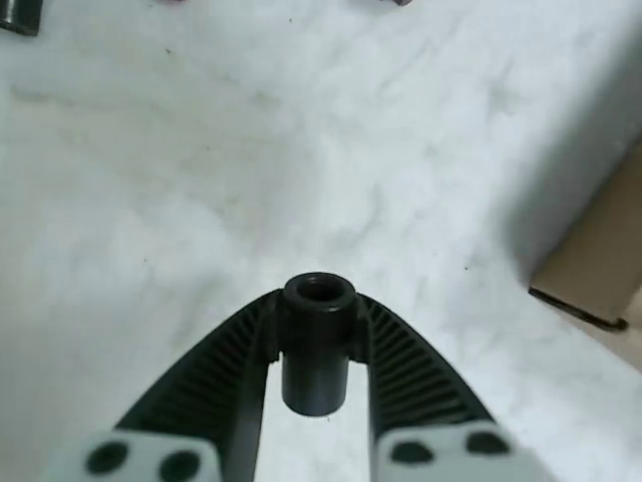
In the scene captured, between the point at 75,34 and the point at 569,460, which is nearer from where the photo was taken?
the point at 75,34

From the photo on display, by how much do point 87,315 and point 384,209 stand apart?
0.375 feet

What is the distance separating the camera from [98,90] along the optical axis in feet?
0.504

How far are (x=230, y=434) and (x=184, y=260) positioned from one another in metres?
0.094

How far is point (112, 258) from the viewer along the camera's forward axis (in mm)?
162

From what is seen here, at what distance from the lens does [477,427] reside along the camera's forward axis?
8.1cm

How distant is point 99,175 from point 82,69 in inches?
1.38

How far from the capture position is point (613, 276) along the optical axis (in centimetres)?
13.7

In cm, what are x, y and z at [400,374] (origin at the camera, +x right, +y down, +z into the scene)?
(1.5, 2.8, 9.7)

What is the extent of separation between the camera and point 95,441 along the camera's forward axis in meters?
0.076

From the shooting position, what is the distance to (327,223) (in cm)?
16.4

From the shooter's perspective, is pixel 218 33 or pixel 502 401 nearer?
pixel 218 33

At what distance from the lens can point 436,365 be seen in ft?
0.328

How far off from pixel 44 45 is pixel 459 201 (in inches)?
5.97

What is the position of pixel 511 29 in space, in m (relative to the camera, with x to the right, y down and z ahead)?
(0.061, -0.073, 0.156)

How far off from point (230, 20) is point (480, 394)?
0.163m

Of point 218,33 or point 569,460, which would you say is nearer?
point 218,33

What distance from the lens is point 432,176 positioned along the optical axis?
0.534 ft

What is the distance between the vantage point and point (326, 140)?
0.159m

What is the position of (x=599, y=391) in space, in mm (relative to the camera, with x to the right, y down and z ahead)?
(105, 58, 178)
